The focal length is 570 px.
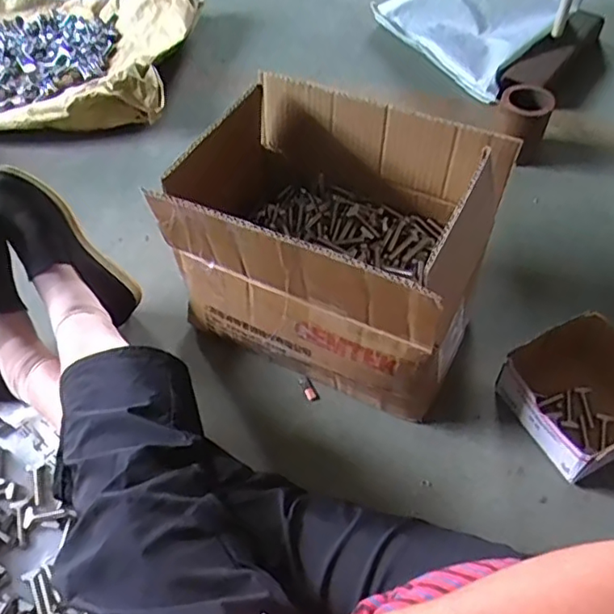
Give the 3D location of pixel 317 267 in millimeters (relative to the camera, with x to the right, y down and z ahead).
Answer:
(10, -38, 545)

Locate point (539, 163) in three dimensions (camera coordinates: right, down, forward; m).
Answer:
(0.393, -0.243, 0.967)

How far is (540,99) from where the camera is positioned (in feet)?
2.71

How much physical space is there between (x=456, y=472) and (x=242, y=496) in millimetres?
299

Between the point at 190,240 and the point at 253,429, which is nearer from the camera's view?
the point at 190,240

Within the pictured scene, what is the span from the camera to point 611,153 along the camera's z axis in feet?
2.99

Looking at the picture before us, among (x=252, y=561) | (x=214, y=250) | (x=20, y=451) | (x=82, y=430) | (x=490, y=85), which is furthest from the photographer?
(x=490, y=85)

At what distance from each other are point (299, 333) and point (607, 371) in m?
0.37

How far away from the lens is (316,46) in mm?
1200

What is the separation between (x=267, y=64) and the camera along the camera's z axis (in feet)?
4.10

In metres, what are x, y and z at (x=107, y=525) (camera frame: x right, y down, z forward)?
(-0.145, 0.159, 0.415)

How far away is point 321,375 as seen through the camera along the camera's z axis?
0.72m

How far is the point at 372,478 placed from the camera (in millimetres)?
689

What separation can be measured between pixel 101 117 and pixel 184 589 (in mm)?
874

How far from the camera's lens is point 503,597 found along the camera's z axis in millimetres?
293

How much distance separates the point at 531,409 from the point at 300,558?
1.175 ft

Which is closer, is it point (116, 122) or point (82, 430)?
point (82, 430)

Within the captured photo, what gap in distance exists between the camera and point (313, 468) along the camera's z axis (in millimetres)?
701

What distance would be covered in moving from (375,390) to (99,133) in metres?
0.75

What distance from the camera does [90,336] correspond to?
2.210ft

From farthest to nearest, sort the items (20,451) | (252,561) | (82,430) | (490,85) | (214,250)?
(490,85)
(20,451)
(214,250)
(82,430)
(252,561)

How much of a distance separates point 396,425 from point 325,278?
254 mm

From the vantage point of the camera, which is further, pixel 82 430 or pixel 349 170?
pixel 349 170
